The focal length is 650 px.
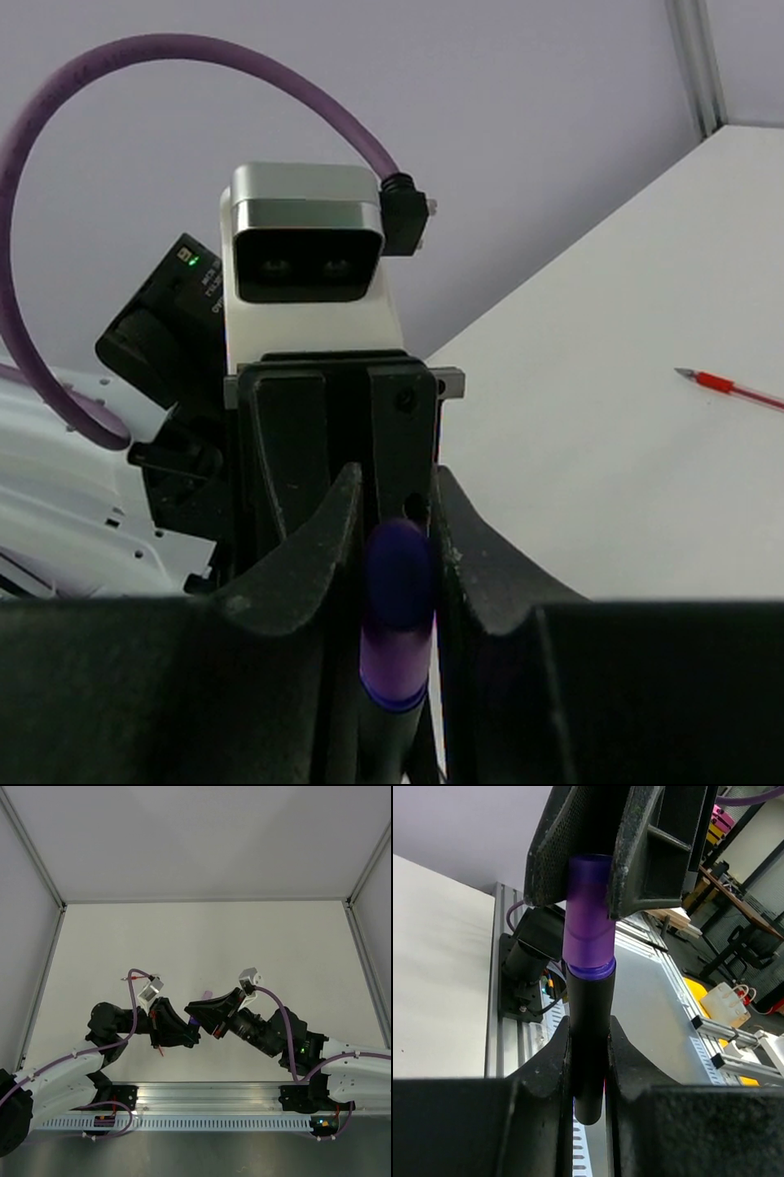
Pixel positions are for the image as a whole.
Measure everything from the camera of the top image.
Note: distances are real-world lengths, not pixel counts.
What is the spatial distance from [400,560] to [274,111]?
2.052ft

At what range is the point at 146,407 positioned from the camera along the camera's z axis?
0.329m

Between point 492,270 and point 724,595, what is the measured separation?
50.8 cm

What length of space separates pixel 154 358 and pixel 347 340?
9.7cm

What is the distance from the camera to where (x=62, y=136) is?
576 mm

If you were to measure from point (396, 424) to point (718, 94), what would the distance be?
0.847 metres

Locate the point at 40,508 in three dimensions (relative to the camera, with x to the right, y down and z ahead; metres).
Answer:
(-0.216, 0.072, 0.396)

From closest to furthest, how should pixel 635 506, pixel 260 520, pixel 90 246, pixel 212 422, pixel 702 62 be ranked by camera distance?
pixel 260 520 → pixel 212 422 → pixel 635 506 → pixel 90 246 → pixel 702 62

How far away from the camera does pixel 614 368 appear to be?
593 mm

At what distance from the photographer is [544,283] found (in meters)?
0.750

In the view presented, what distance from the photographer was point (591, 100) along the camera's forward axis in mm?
773

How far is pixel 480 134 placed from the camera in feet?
2.406

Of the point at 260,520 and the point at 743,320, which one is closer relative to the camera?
the point at 260,520

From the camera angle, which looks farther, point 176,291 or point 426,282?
point 426,282

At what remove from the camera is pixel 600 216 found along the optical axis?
847 millimetres

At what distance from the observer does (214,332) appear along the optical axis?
26.2 cm

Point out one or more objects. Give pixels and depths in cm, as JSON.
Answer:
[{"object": "thin red pen", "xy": [756, 395], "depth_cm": 49.1}]

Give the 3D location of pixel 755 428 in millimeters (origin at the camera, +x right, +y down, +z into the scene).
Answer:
(273, 27, 475)
